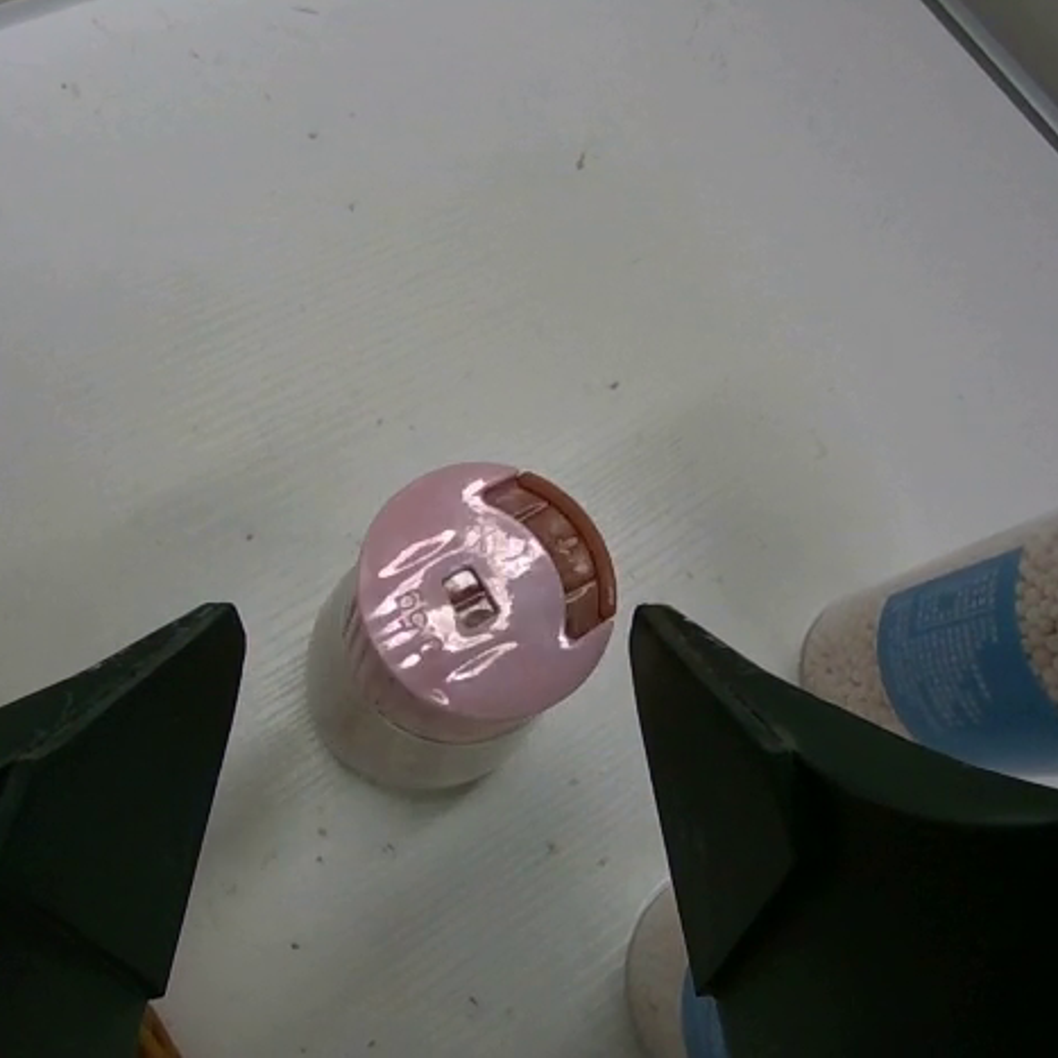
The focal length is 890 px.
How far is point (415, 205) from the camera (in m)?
0.303
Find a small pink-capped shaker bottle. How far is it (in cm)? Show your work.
Pixel: (470, 617)
Endpoints: (353, 569), (567, 693)
Size in the image = sqrt((567 - 353)^2 + (693 - 569)^2) = 247 px
Actual size: about 4.1 cm
Distance from the camera = focal length * actual size / size in the image = 890 * 4.1 / 247 = 14.8 cm
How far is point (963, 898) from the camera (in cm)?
5.1
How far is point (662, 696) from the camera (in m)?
0.125
